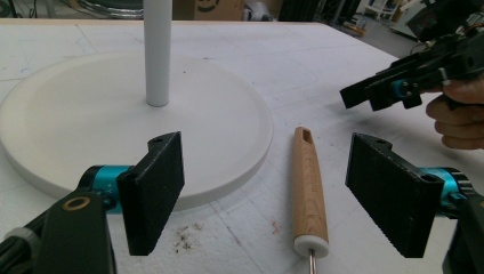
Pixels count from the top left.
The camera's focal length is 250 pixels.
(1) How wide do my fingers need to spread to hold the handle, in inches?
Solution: roughly 0.7 inches
